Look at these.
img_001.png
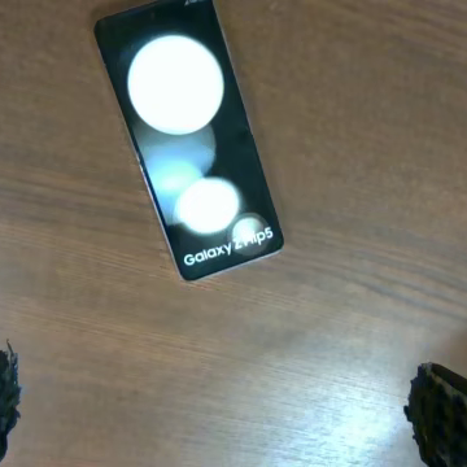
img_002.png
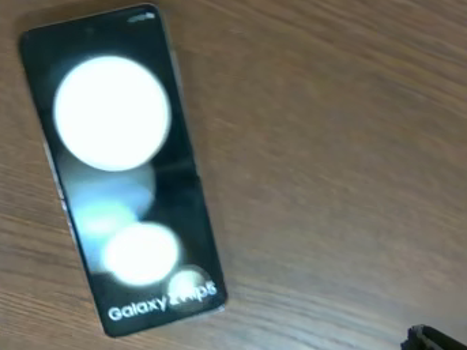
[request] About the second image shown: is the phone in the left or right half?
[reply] Left.
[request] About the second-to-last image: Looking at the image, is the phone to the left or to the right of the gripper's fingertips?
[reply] Left.
